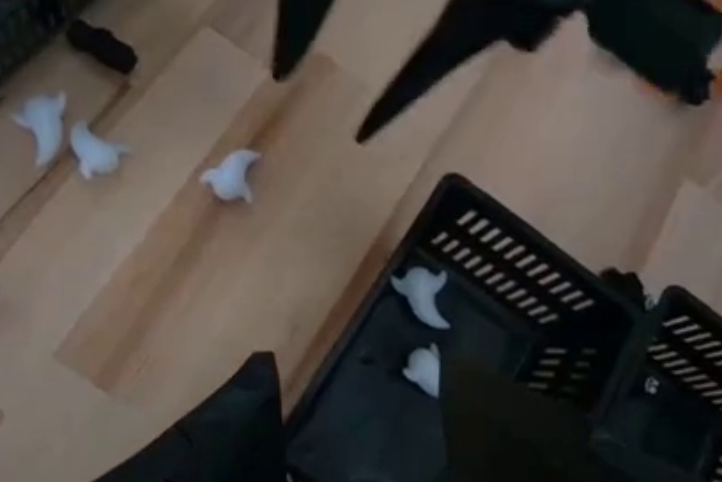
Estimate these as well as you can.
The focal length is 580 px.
Q1. To centre the black basket near (540, 319) by extending the frame, which side should I extend, left or right?
A1. Right

Q2. Pushing the black basket near (540, 319) rightward: does that bring it nearer the image centre?
A2. No

